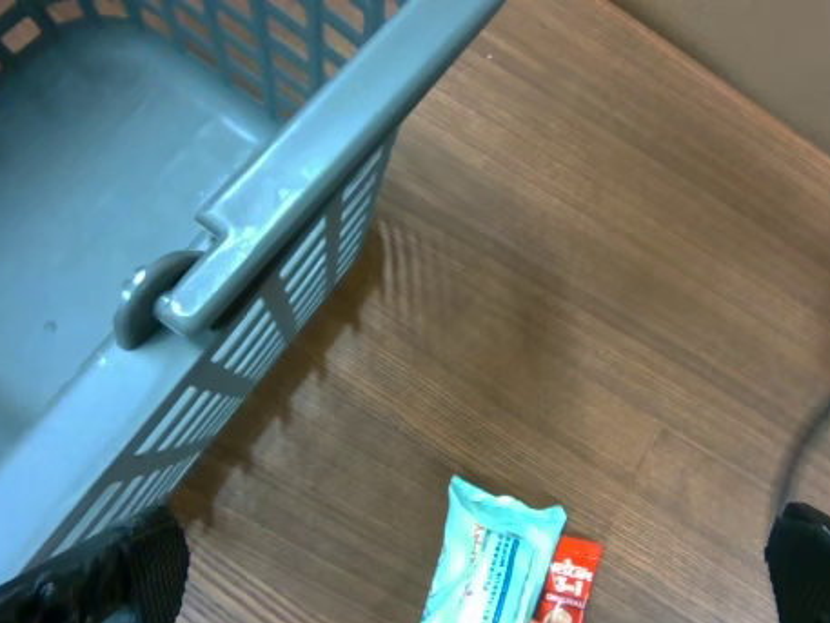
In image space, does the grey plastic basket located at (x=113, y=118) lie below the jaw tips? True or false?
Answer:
false
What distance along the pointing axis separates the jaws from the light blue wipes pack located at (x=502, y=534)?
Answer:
20.5 centimetres
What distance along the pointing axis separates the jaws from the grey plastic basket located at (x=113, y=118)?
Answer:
31.8 centimetres
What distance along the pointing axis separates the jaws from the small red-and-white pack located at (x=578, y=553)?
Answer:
21.0 centimetres
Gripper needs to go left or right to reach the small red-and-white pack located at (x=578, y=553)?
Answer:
right
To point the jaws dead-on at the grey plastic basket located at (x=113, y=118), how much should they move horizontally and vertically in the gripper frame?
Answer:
23.2 centimetres to the left, 2.9 centimetres up
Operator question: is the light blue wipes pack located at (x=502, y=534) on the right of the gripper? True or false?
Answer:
true
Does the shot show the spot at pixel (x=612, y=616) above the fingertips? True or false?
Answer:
false
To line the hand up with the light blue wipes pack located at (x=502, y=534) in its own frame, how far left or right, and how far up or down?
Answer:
1.4 centimetres to the right, 20.7 centimetres down
